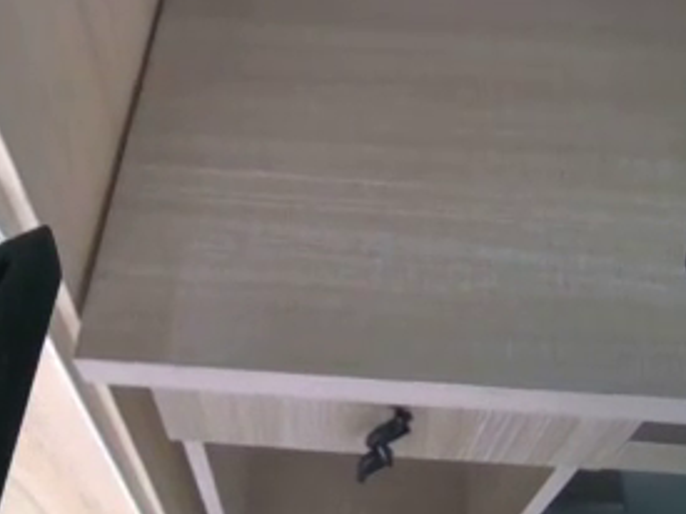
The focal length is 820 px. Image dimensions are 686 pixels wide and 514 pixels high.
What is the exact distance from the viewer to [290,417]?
1.664ft

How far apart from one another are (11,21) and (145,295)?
16.5cm

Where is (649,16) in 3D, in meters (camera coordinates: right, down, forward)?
(0.215, -0.169, 0.605)

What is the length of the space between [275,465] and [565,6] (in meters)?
0.639

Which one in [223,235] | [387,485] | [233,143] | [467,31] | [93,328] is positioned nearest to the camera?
[93,328]

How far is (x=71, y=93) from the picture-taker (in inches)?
16.25

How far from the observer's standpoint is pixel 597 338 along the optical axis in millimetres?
449

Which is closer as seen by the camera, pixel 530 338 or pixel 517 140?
pixel 530 338

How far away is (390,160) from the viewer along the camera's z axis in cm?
51.2

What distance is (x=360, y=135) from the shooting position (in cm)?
52.3

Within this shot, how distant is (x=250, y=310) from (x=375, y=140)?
143 millimetres

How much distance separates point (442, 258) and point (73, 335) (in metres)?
0.210

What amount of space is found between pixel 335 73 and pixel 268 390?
225mm

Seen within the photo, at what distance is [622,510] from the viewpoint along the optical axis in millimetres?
1135

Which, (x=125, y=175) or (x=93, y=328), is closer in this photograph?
(x=93, y=328)

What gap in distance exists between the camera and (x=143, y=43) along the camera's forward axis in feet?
1.795

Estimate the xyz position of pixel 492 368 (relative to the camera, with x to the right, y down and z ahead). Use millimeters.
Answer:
(77, 58, 435)

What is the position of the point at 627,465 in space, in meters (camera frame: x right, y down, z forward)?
(0.186, 0.138, 0.554)

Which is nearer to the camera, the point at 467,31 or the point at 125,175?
the point at 125,175

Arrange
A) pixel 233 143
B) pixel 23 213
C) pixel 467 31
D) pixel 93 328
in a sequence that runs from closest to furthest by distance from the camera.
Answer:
pixel 23 213 → pixel 93 328 → pixel 233 143 → pixel 467 31

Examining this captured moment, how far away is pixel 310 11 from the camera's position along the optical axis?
58.6 cm

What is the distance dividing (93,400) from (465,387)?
9.03 inches

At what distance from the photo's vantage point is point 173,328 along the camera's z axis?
437mm
